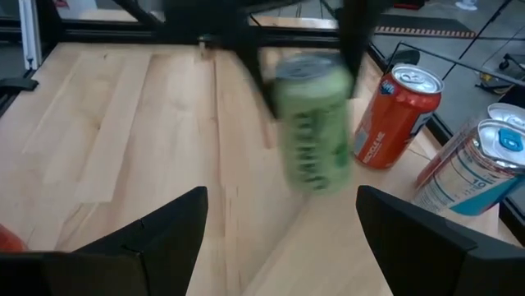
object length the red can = 12.9 cm.
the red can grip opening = 6.0 cm.
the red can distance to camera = 28.8 cm.
